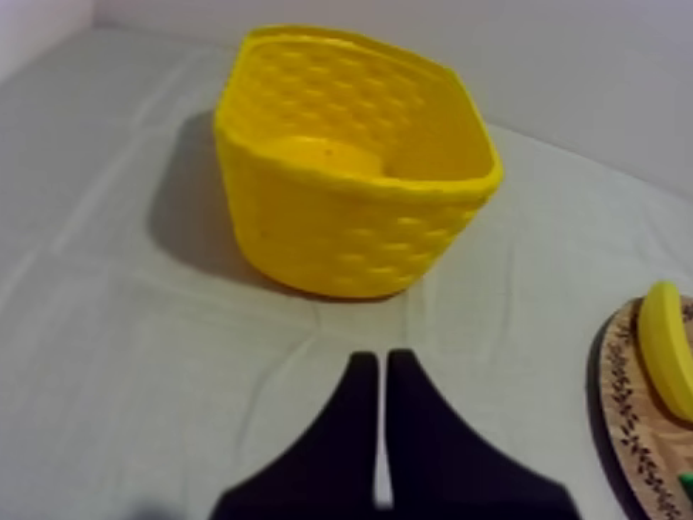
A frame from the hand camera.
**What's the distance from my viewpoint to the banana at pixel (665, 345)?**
About 39.8 centimetres.

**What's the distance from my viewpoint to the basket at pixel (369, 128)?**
About 52.3 centimetres.

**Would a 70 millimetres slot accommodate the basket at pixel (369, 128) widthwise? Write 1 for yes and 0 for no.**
0

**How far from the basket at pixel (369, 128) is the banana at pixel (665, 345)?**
About 33.6 centimetres.

